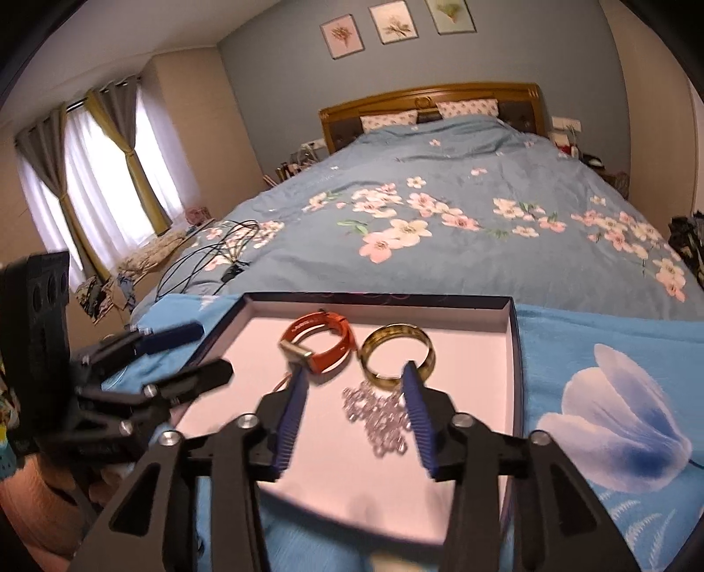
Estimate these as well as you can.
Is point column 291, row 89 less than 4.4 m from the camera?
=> yep
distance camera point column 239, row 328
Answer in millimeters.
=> 313 mm
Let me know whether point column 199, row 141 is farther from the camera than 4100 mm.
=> nope
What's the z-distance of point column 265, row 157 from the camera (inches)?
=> 98.1 in
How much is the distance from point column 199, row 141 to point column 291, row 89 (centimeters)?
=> 99.2 cm
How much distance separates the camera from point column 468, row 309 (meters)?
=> 0.219 m
